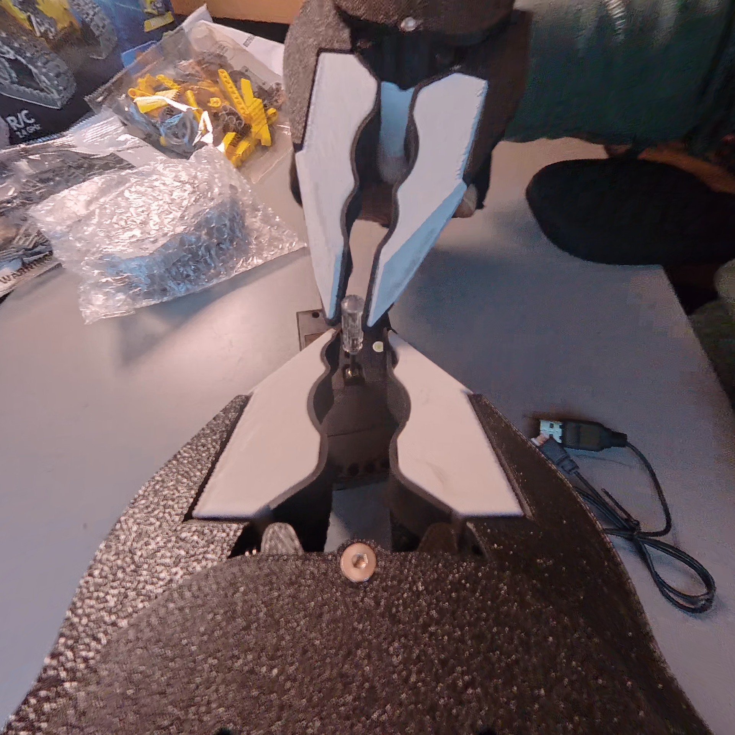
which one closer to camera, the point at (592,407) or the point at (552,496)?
I'd say the point at (552,496).
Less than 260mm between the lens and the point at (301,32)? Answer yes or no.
yes
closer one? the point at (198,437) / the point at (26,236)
Looks like the point at (198,437).
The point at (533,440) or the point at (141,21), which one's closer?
The point at (533,440) is nearer the lens.
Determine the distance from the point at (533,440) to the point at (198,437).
Looks like 168mm.
